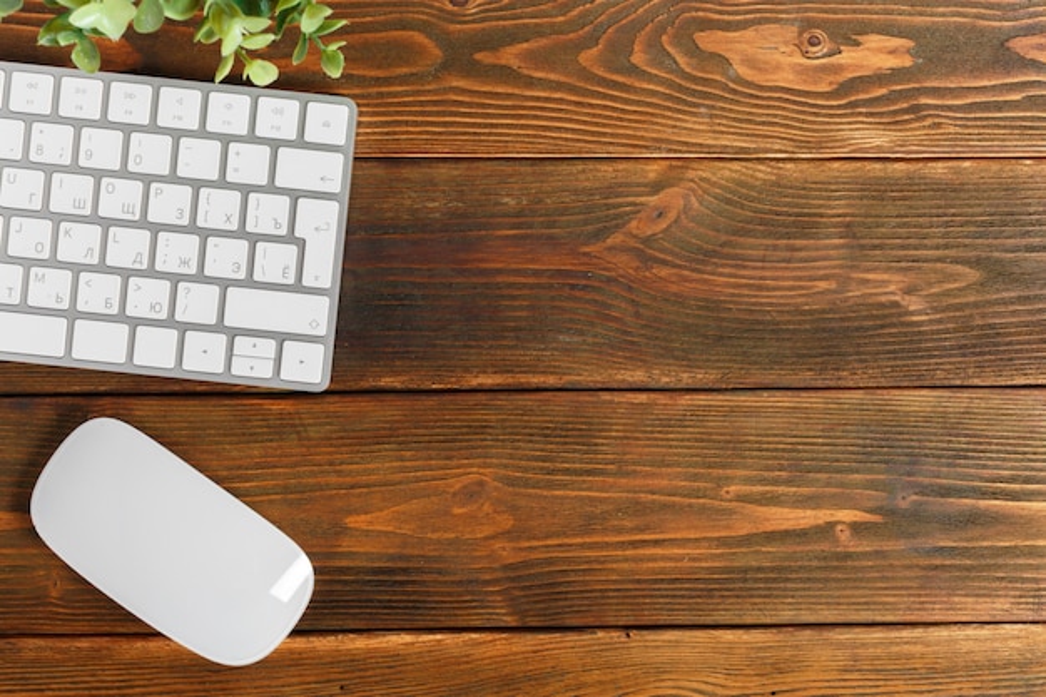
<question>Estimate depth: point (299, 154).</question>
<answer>60.4 centimetres.</answer>
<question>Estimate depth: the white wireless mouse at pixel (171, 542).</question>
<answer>59.8 centimetres.</answer>
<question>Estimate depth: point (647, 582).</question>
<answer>63.1 centimetres.</answer>
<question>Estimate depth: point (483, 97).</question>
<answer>62.5 centimetres.</answer>
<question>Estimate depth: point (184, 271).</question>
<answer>60.5 centimetres.</answer>
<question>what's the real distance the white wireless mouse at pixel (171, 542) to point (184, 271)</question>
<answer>10.5 centimetres.</answer>
